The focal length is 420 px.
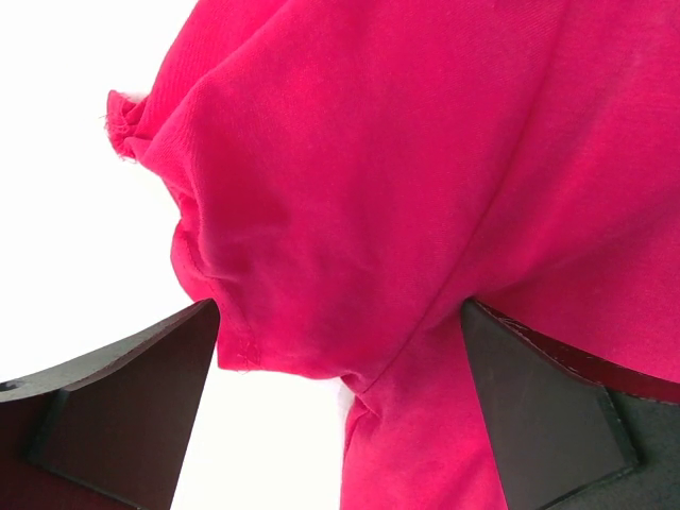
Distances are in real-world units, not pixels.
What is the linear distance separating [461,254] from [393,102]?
53mm

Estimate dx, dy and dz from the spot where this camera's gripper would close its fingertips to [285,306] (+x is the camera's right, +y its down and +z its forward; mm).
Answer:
(-22, 1, 23)

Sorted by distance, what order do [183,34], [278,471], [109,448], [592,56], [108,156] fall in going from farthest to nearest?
1. [278,471]
2. [108,156]
3. [183,34]
4. [592,56]
5. [109,448]

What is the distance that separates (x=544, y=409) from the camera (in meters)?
0.088

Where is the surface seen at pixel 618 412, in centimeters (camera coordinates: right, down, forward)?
(4.3, 2.4, 6.5)

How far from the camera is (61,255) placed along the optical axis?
23.4 centimetres

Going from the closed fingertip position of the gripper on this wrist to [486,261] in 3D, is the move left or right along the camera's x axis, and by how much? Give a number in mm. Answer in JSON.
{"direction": "right", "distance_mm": 50}

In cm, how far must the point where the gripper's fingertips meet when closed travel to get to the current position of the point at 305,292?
2.1

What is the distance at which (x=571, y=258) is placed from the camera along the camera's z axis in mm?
132

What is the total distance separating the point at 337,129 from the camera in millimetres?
134

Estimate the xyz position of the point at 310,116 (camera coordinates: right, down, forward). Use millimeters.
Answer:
(-10, -47, 134)

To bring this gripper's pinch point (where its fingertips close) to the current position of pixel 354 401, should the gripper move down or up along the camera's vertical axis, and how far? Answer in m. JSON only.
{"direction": "down", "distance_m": 0.048}

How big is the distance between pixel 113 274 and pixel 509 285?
0.650 ft

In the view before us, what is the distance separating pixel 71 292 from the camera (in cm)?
24.6

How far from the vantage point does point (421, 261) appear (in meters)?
0.142

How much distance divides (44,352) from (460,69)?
324 mm

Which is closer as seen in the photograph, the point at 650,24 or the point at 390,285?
the point at 650,24

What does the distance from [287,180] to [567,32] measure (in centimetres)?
9.3

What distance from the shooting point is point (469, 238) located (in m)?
0.136

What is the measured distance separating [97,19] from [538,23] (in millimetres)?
161

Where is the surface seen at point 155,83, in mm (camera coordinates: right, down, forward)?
(-71, -68, 158)

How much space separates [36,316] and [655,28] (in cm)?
34.3

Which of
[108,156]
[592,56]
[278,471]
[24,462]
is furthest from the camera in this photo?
[278,471]

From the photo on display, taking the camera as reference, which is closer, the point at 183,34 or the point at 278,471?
the point at 183,34

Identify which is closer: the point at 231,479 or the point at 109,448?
the point at 109,448

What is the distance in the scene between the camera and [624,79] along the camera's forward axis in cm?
10.9

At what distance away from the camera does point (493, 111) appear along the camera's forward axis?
0.388 feet
